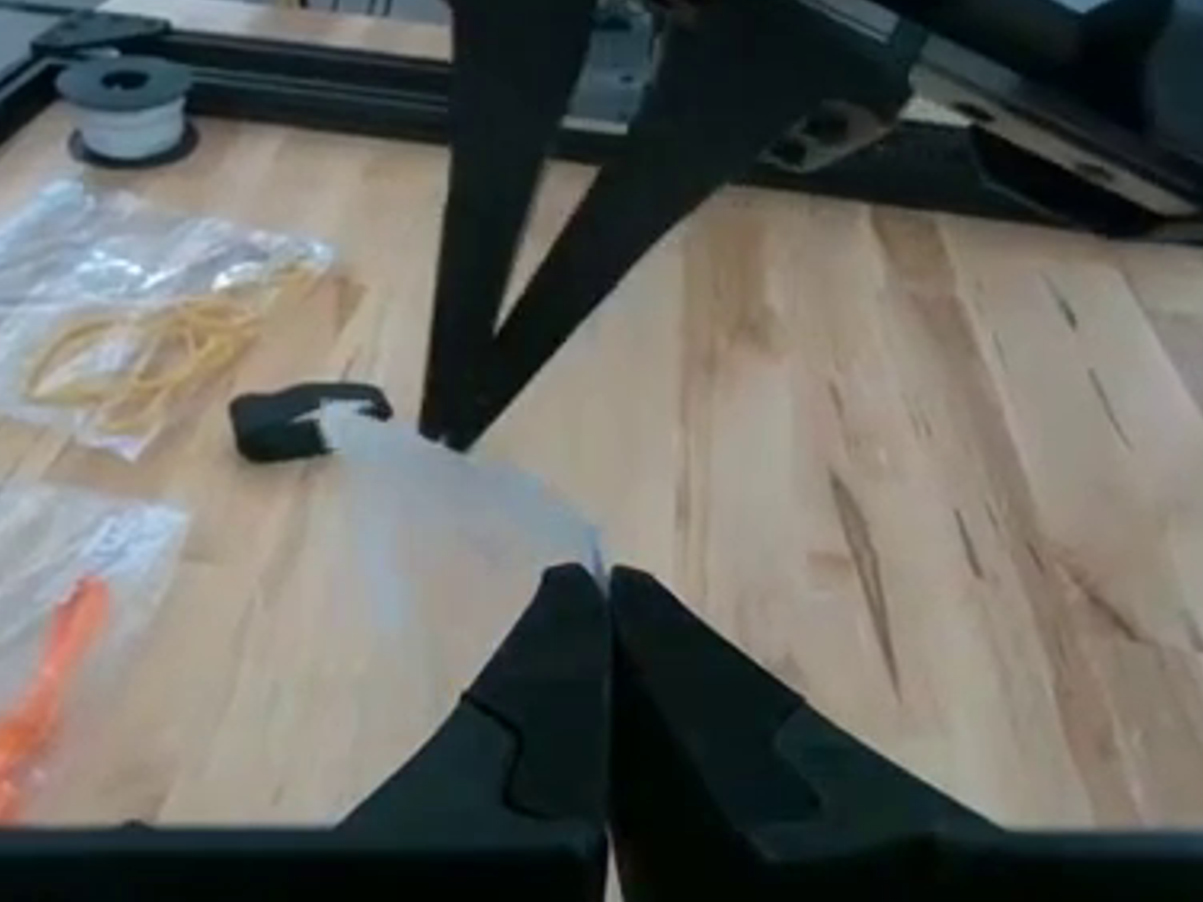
To fit around the small spool, the fingers should spread 52 mm.
The scene depth at the small spool is 534 mm.
